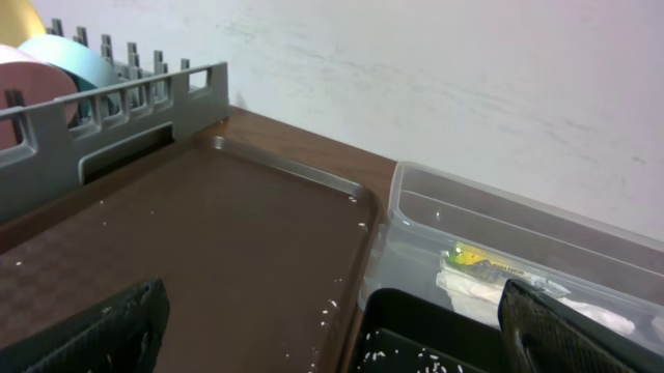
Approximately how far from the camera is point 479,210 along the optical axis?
368mm

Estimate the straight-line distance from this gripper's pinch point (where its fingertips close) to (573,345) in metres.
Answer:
0.057

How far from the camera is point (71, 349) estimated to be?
0.061 metres

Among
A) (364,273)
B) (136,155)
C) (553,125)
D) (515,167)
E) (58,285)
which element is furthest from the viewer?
(515,167)

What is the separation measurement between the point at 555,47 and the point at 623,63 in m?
0.088

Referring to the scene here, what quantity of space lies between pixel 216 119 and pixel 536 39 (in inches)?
20.19

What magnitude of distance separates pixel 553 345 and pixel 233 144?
0.485 m

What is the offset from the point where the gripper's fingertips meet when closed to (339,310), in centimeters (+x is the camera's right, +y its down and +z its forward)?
(1.0, 7.8, 20.8)

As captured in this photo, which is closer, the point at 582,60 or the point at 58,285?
the point at 58,285

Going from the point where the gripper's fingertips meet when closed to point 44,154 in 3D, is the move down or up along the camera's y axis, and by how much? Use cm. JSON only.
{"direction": "up", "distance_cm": 6.3}

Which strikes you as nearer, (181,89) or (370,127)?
(181,89)

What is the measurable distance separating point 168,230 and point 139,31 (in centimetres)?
52.9

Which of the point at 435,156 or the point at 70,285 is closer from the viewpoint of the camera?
the point at 70,285

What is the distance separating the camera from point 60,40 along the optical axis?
38.7 cm

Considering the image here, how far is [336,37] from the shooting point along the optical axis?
55.4cm

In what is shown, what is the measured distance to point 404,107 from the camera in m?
0.565

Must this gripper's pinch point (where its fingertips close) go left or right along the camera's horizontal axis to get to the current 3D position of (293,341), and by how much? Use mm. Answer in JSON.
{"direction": "left", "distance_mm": 28}

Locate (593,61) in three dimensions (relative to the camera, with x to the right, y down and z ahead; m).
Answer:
(0.368, -0.172, 0.463)

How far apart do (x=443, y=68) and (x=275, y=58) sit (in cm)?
28.9

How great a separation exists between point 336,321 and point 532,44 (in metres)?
0.466

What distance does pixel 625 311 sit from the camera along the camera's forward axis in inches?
11.32

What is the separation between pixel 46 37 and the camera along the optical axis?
38.5cm

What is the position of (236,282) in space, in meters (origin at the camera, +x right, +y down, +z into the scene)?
(-0.084, 0.088, 0.304)

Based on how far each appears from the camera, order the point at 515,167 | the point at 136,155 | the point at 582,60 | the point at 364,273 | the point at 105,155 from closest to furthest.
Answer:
the point at 364,273
the point at 105,155
the point at 136,155
the point at 582,60
the point at 515,167

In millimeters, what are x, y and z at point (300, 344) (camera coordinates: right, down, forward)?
(-23, 127, 266)

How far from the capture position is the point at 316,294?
0.312 meters

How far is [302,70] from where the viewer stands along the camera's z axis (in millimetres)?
595
